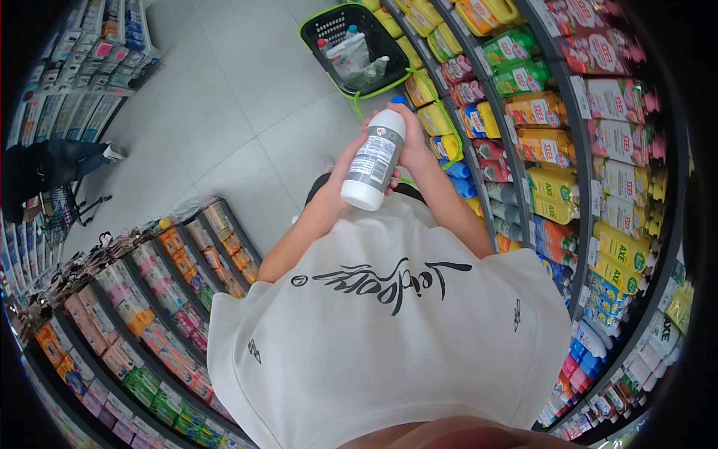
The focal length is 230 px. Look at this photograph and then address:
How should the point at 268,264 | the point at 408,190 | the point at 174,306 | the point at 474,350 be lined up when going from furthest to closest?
1. the point at 174,306
2. the point at 408,190
3. the point at 268,264
4. the point at 474,350

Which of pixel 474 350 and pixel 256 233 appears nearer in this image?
pixel 474 350

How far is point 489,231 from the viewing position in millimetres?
1124

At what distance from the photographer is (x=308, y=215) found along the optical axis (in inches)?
16.49

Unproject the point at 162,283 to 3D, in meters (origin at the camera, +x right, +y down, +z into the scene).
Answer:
(-0.816, 0.234, 0.736)

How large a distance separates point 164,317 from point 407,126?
1.083m

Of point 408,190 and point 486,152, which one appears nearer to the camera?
point 408,190

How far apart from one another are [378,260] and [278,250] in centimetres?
22.1

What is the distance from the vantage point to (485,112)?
0.653m

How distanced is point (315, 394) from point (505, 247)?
1206mm

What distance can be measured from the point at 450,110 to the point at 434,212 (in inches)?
30.37

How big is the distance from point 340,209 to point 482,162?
0.829m

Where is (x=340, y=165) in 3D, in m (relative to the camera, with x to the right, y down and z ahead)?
(-0.016, -0.113, 0.390)

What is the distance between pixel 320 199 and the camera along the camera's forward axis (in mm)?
408

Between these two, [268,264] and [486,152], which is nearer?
[268,264]

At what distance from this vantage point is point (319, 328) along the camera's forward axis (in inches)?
7.85

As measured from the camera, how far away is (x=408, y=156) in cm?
39.9

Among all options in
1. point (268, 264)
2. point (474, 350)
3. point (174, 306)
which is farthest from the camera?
point (174, 306)

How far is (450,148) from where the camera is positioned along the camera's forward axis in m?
1.089

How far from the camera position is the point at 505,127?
58.4cm

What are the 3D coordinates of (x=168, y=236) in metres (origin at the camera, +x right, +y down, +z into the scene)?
(-0.880, 0.029, 0.857)

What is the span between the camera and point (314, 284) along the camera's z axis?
257 mm

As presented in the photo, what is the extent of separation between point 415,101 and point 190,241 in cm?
147.6
